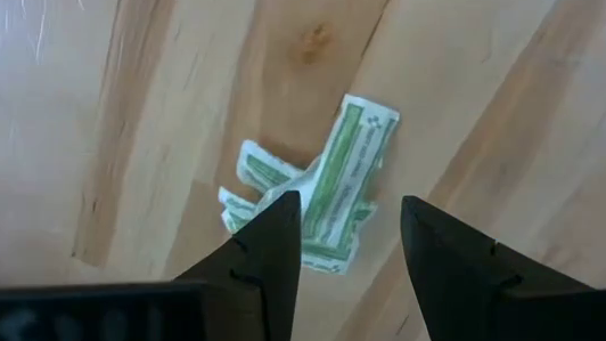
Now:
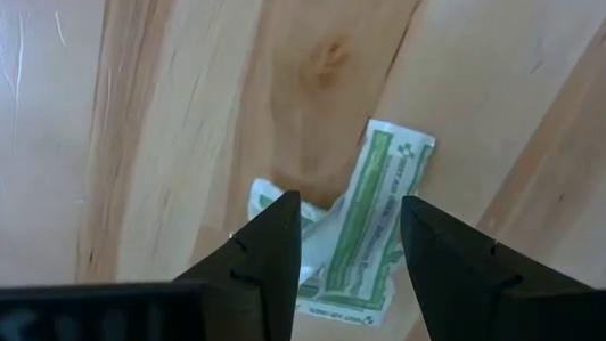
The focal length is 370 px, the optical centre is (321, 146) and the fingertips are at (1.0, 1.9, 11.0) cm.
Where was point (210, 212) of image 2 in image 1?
[202, 168]
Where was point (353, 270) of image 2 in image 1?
[324, 223]
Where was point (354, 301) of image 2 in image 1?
[323, 251]
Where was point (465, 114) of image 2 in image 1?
[425, 94]
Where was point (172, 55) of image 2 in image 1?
[179, 26]
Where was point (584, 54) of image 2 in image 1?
[526, 49]
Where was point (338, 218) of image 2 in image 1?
[314, 176]
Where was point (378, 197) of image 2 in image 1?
[348, 160]
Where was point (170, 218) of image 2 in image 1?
[167, 172]
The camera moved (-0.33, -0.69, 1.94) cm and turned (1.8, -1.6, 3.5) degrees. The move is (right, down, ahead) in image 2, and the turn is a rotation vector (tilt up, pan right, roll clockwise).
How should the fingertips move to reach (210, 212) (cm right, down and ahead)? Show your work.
Same point in image 1: (202, 168)
Lens distortion: small
Without the rotation = (202, 168) rotated by (-1.8, 1.6, -3.5) degrees = (215, 186)
Parallax in y = 186 - 212 = -26 px
Pixels from centre = 186 - 146 = 40 px
Depth = (focal length * move down - pixels from centre * move ahead) / parallax = (370 * (-0.69) - 40 * 1.94) / (-26) = (-255.3 - 77.6) / (-26) = -332.9 / (-26) = 12.8 cm
Right of the camera = (x - centre x) * depth / focal length = (210 - 321) * 12.8 / 370 = -3.8 cm
Down from the camera = (y - centre y) * depth / focal length = (212 - 146) * 12.8 / 370 = 2.3 cm
Offset = (right, down, depth) - fingertips = (-3.8, 2.3, 12.8) - (1.0, 1.9, 11.0) = (-4.8, 0.4, 1.8) cm
Between the fingers? no
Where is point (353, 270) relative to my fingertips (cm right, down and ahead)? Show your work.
Same point in image 1: (324, 223)
Lens distortion: small
Without the rotation = (324, 223) rotated by (-1.8, 1.6, -3.5) degrees = (339, 235)
Parallax in y = 235 - 270 = -35 px
Pixels from centre = 235 - 146 = 89 px
Depth = (focal length * move down - pixels from centre * move ahead) / parallax = (370 * (-0.69) - 89 * 1.94) / (-35) = (-255.3 - 172.66) / (-35) = -427.96 / (-35) = 12.2 cm
Right of the camera = (x - centre x) * depth / focal length = (353 - 321) * 12.2 / 370 = 1.1 cm
Down from the camera = (y - centre y) * depth / focal length = (270 - 146) * 12.2 / 370 = 4.1 cm
Offset = (right, down, depth) - fingertips = (1.1, 4.1, 12.2) - (1.0, 1.9, 11.0) = (0.1, 2.2, 1.2) cm
Between the fingers? no
